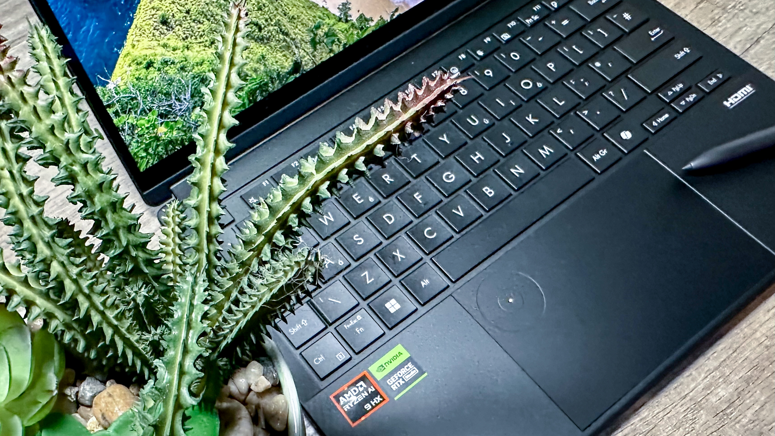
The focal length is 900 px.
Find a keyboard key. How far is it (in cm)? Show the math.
Pixel: (512, 218)
Endpoints: (441, 269), (585, 165)
Apparent span = sqrt((585 - 441)^2 + (269 - 165)^2) = 178 px
Actual span: about 9.1 cm
Depth = focal length * actual span / apparent span = 900 * 9.1 / 178 = 46.0 cm
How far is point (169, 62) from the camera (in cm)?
42.8
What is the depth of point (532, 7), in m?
0.53
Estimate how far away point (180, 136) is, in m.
0.44
